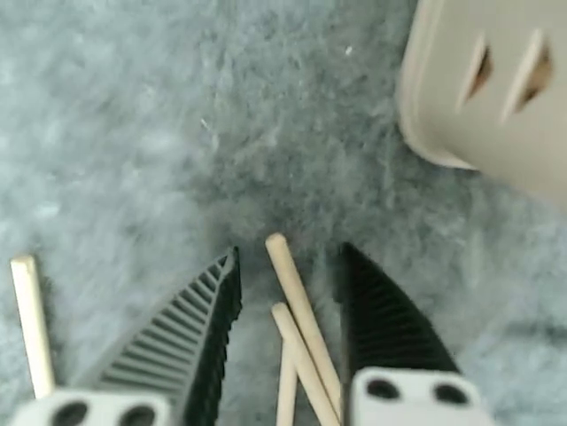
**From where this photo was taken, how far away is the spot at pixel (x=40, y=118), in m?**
about 0.11 m

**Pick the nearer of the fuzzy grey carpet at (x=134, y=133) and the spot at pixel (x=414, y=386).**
the spot at pixel (x=414, y=386)

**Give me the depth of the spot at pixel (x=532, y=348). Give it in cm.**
about 14 cm

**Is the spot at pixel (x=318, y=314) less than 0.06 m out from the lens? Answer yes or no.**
no

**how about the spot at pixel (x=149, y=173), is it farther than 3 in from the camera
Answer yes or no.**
yes

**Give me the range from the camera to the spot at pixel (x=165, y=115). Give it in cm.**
about 11 cm

